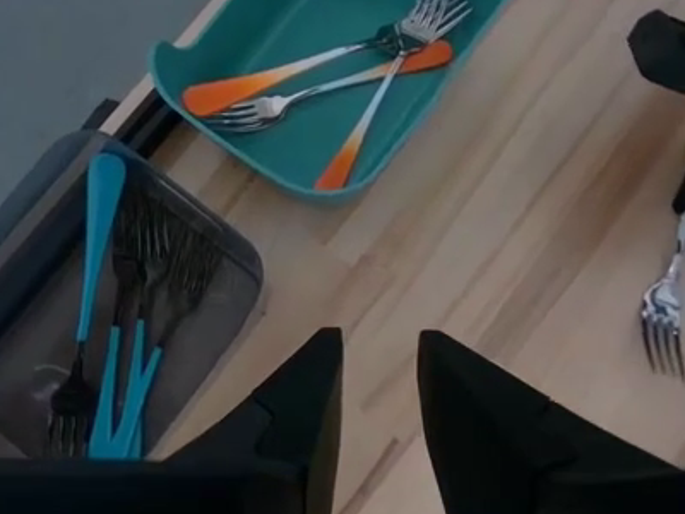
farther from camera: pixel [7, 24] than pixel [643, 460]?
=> yep
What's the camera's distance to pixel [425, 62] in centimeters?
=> 38.0 cm
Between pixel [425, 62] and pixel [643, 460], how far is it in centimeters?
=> 35.6 cm
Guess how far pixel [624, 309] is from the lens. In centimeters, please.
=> 35.8 cm
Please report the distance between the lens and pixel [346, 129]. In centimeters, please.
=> 37.5 cm
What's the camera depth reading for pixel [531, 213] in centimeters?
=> 36.9 cm
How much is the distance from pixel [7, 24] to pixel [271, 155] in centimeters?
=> 128.9 cm
